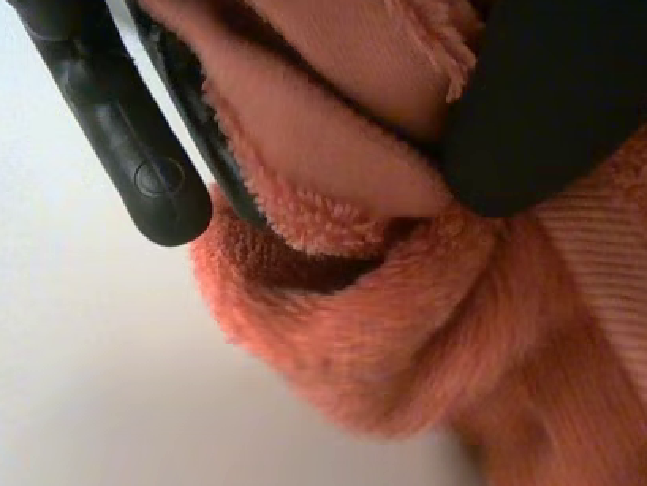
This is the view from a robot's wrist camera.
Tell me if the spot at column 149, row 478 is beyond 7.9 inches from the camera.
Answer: Yes
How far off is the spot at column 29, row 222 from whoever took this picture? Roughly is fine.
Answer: Around 0.50 metres
